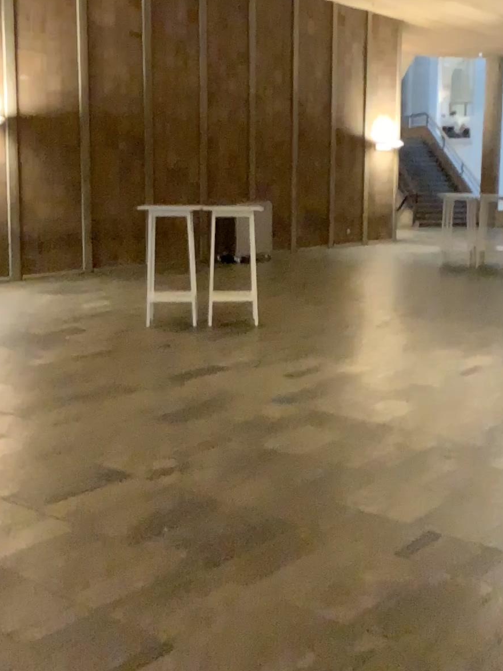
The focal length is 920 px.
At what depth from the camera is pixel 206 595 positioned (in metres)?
3.41

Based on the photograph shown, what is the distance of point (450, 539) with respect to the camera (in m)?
3.89

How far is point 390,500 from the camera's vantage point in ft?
14.2

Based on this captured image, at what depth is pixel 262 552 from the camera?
3.78 meters

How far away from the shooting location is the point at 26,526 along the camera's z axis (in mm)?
4043

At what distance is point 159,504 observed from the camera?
4.28 m

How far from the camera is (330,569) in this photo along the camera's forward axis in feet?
11.9

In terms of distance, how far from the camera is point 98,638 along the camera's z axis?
3120 millimetres

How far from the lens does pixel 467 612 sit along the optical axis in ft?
10.7
